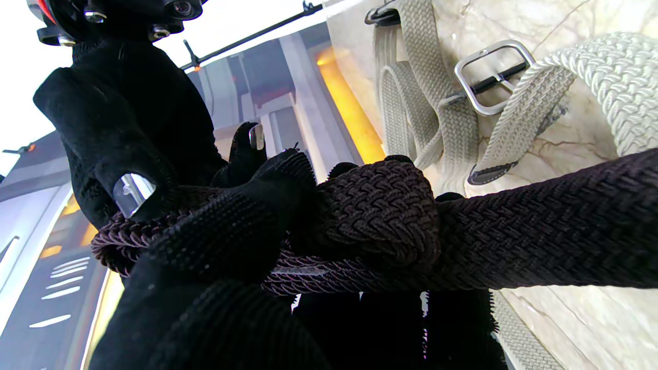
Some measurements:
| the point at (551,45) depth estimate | 0.157 m |
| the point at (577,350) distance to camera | 0.233 m |
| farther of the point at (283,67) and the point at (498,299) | the point at (283,67) |
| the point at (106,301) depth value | 0.525 m |
